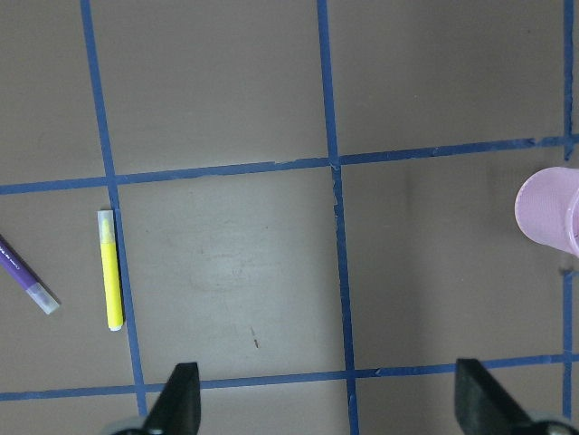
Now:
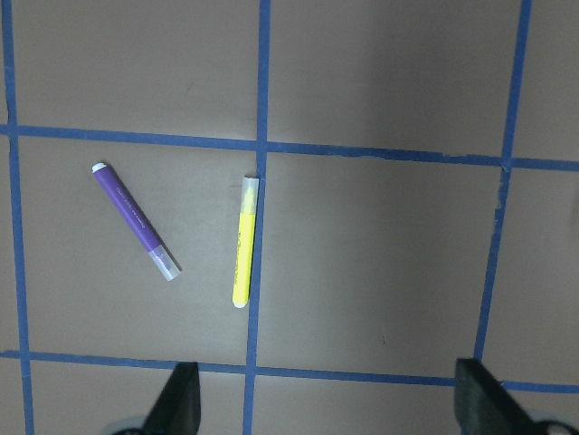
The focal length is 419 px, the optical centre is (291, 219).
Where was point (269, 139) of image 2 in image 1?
[116, 173]
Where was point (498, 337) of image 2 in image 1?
[364, 326]
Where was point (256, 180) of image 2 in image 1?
[110, 212]
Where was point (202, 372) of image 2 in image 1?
[97, 396]
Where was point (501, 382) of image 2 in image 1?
[377, 370]
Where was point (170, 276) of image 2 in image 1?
[49, 310]
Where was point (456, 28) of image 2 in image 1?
[262, 50]
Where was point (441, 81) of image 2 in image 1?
[259, 98]
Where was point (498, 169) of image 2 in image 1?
[328, 168]
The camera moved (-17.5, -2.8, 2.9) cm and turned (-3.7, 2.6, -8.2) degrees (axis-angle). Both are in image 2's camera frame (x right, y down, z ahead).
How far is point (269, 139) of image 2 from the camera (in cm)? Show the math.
In image 1: (116, 173)
Lens distortion: small
Corrected for the turn = (116, 173) rotated by (3.7, -2.6, 8.2) degrees = (102, 117)
Parallax in x = 102 - 269 = -167 px
Pixels from centre = 102 - 291 = -189 px
Depth = (focal length * move right - pixels from centre * move ahead) / parallax = (419 * (-17.5) - (-189) * 2.9) / (-167) = (-7332.5 - (-548.1)) / (-167) = -6784.4 / (-167) = 40.6 cm
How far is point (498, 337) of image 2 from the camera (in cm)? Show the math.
In image 1: (364, 326)
Lens distortion: small
Corrected for the turn = (364, 326) rotated by (3.7, -2.6, 8.2) degrees = (330, 305)
Parallax in x = 330 - 498 = -168 px
Pixels from centre = 330 - 291 = 39 px
Depth = (focal length * move right - pixels from centre * move ahead) / parallax = (419 * (-17.5) - 39 * 2.9) / (-168) = (-7332.5 - 113.1) / (-168) = -7445.6 / (-168) = 44.3 cm
